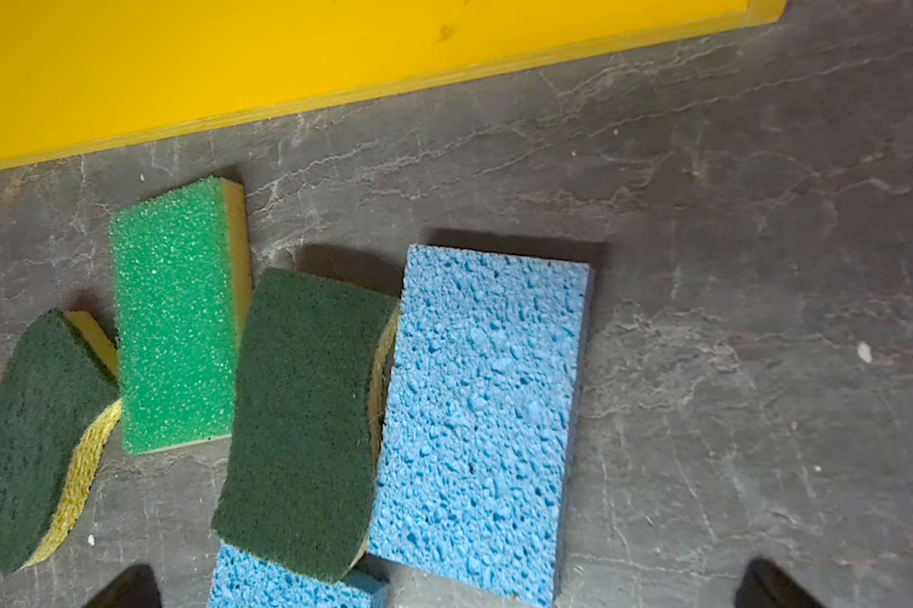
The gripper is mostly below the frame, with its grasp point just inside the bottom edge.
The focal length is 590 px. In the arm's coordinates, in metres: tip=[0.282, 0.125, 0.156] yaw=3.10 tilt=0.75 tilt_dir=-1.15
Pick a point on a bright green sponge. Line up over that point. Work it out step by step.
Bright green sponge: pixel (176, 310)
Where the gripper would land: (568, 481)
Gap right in the picture ≈ -0.180 m
Gap up in the picture ≈ 0.066 m
Picture right, in the arm's axes = (cos(yaw), sin(yaw)) = (cos(3.10), sin(3.10)) = (-0.999, 0.042)
Picture up, in the arm's axes = (-sin(yaw), cos(yaw)) = (-0.042, -0.999)
Move = gap right × picture right + gap up × picture up = -0.180 × (-0.999, 0.042) + 0.066 × (-0.042, -0.999) = (0.177, -0.073) m
Target = tip + move = (0.282, 0.125) + (0.177, -0.073) = (0.459, 0.052) m
Length of the move = √(0.177² + (-0.073)²) = 0.191 m
Lined up before the move (within 0.02 m)? 0.191 ≥ 0.02, so no
